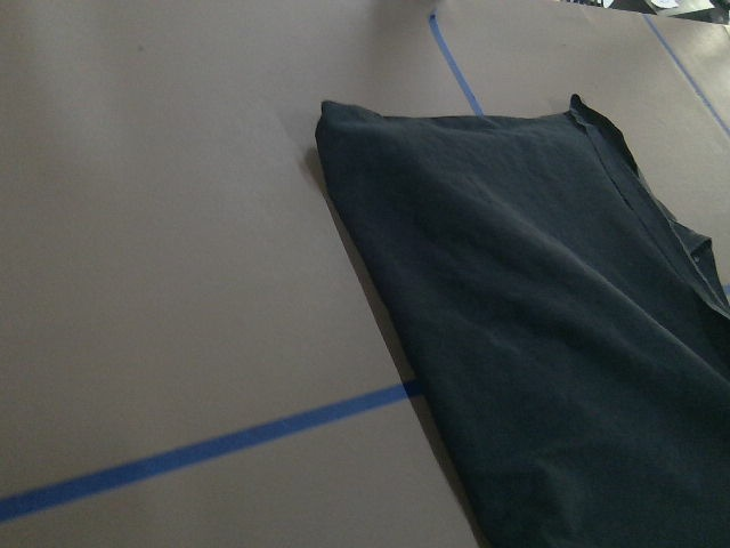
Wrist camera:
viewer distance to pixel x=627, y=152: 521 millimeters.
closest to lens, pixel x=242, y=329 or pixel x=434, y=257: Pixel x=242, y=329.
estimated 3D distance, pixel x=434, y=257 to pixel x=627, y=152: 278 millimeters.
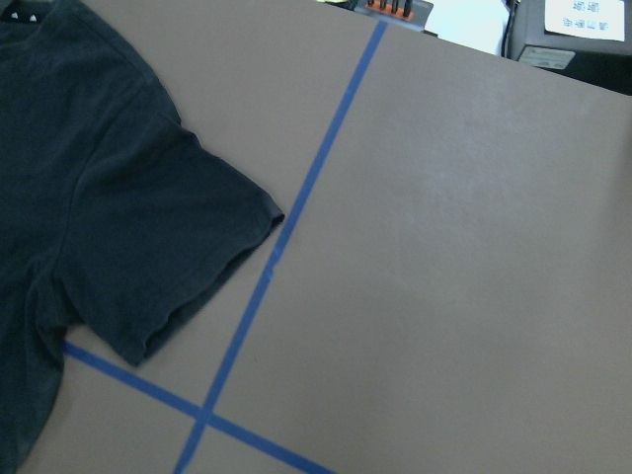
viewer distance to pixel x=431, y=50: 443 millimeters.
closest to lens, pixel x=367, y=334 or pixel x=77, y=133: Pixel x=367, y=334.
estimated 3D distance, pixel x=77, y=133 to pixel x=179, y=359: 242 millimeters.
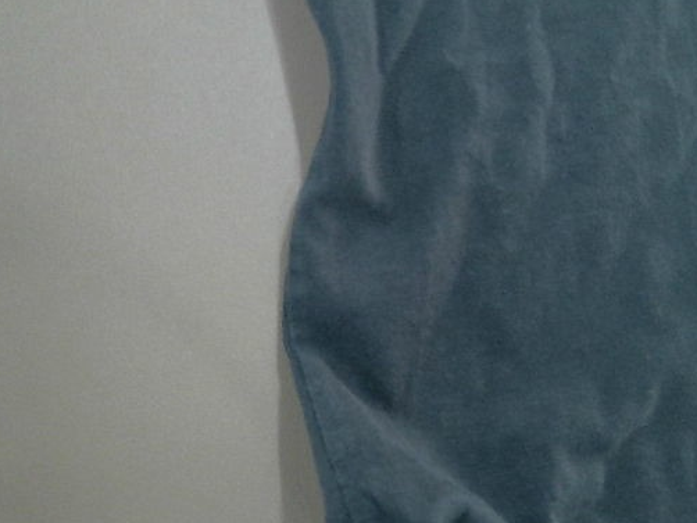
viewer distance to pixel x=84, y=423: 165 millimeters.
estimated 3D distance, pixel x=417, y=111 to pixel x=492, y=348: 74 millimeters.
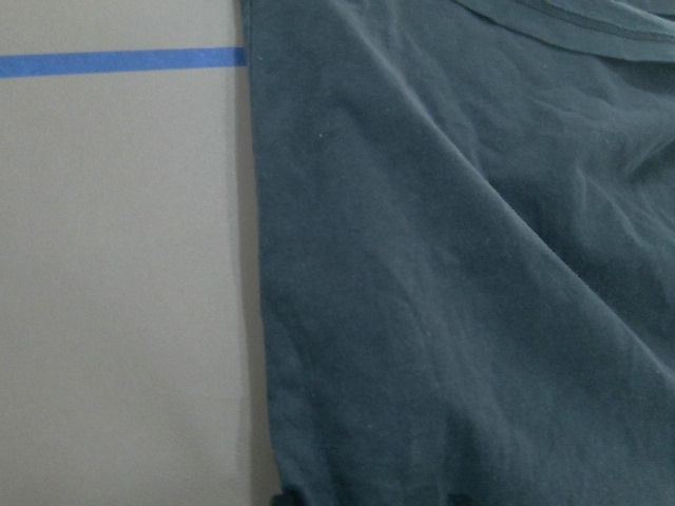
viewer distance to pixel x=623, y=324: 213 millimeters.
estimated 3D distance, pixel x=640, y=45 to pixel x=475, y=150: 144 millimeters.
